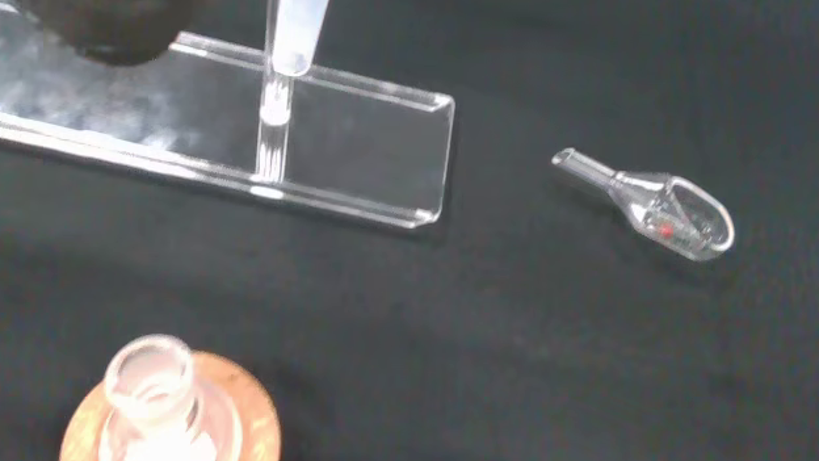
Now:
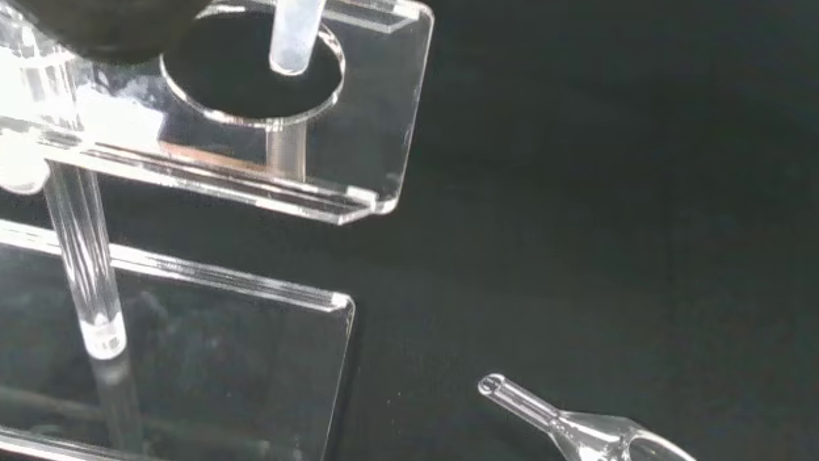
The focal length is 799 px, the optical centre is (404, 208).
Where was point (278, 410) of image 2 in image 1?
[403, 168]
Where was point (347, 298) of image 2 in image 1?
[447, 98]
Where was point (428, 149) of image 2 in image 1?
[497, 8]
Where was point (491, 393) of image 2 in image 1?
[562, 162]
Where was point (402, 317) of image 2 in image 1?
[488, 117]
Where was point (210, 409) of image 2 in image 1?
[353, 163]
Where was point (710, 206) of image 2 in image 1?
[724, 59]
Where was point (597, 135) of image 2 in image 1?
[632, 6]
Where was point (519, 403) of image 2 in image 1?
[584, 169]
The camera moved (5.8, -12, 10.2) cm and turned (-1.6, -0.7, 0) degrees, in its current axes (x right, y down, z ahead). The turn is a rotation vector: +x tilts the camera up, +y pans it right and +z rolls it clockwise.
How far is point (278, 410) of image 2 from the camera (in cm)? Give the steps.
Same point in image 1: (403, 168)
Lens distortion: small
With the camera's turn undone = (403, 168) rotated by (1.6, 0.7, 0) degrees = (413, 146)
Shift in y = 146 − 410 = -264 px
Pixels from centre = 146 − 208 = -62 px
Depth = (focal length × move down − pixels from centre × move ahead) ÷ shift = (799 × (-12) − (-62) × 10.2) ÷ (-264) = (-9588 − (-632.4)) ÷ (-264) = -8955.6 ÷ (-264) = 33.9 cm
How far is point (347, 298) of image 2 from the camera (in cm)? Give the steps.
Same point in image 1: (447, 98)
Lens distortion: small
With the camera's turn undone = (447, 98) rotated by (1.6, 0.7, 0) degrees = (457, 75)
Shift in y = 75 − 298 = -223 px
Pixels from centre = 75 − 208 = -133 px
Depth = (focal length × move down − pixels from centre × move ahead) ÷ shift = (799 × (-12) − (-133) × 10.2) ÷ (-223) = (-9588 − (-1356.6)) ÷ (-223) = -8231.4 ÷ (-223) = 36.9 cm
